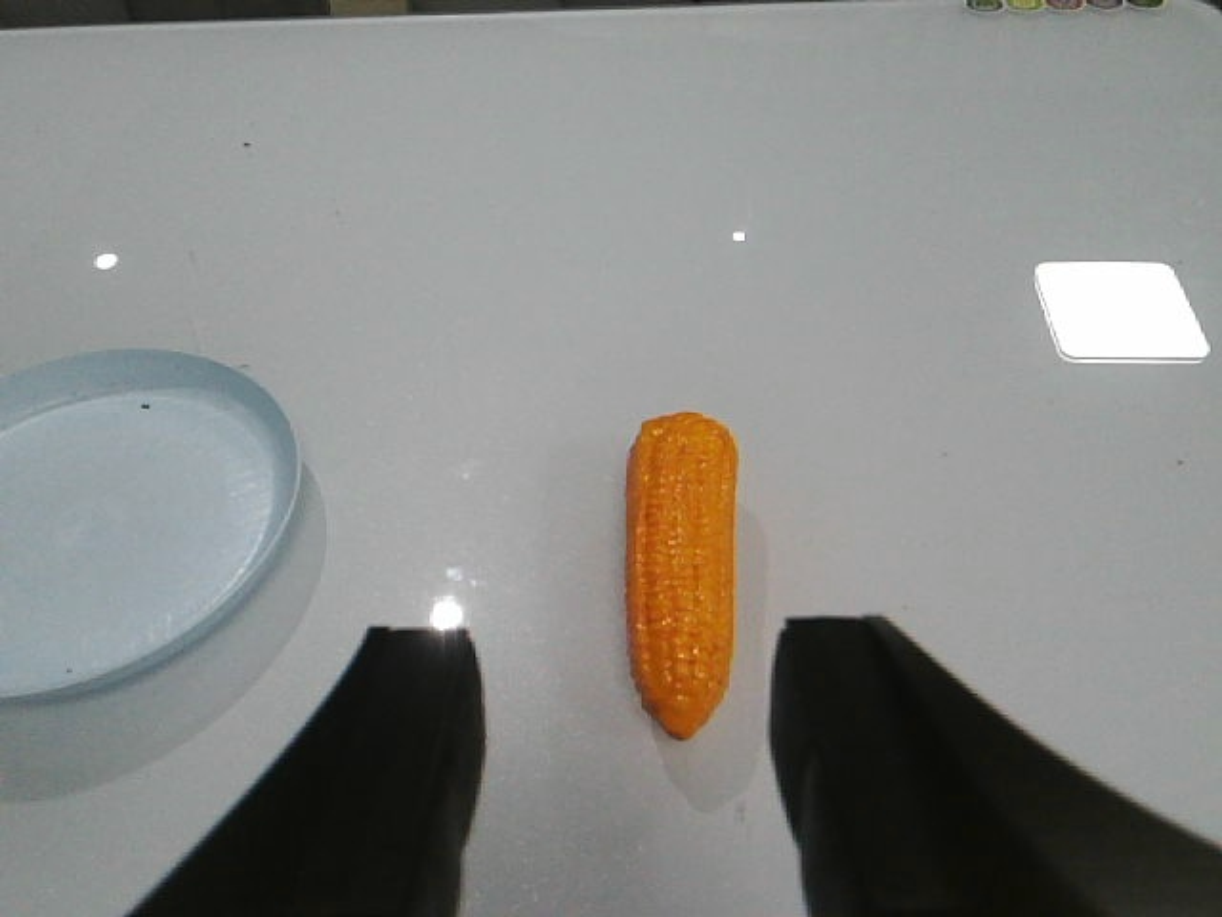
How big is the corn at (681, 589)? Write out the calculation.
Actual size ≈ 13.0 cm
Opposite edges: (681, 413), (681, 738)
Size in the image = 738 − 413 = 325 px
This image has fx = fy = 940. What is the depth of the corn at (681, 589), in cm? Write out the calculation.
Depth = focal length × actual size / size in the image = 940 × 13.0 / 325 = 37.6 cm
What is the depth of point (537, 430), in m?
0.445
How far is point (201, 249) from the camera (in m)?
0.553
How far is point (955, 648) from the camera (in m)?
0.361
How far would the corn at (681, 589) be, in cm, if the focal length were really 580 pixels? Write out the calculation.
Depth = focal length × actual size / size in the image = 580 × 13.0 / 325 = 23.2 cm
